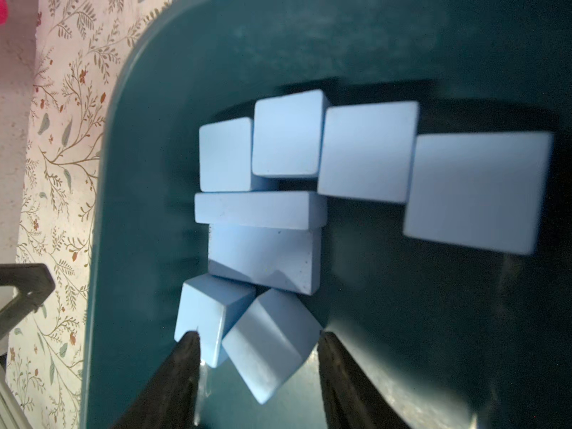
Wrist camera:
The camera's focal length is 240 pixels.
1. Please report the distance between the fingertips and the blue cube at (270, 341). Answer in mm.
My estimate: 5 mm.
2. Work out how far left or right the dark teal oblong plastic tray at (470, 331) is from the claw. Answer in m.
Best guess: 0.079 m right.
